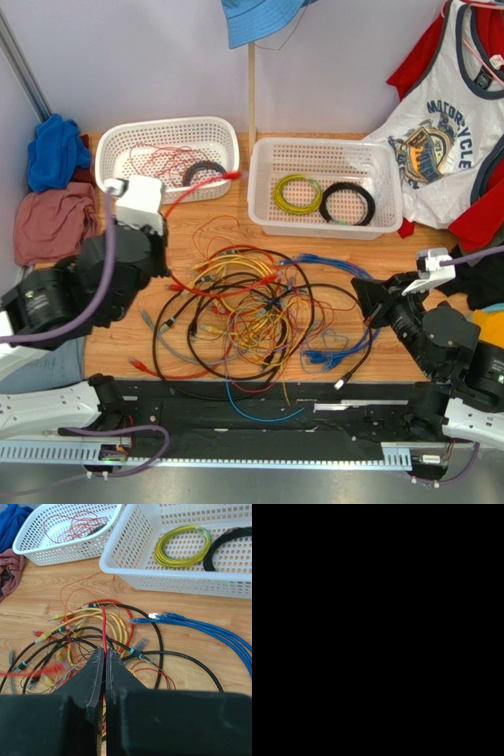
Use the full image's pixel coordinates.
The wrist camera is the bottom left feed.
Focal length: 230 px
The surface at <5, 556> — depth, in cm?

70.8 centimetres

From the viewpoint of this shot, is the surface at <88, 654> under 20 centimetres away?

no

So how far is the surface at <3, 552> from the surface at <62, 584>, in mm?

293 millimetres

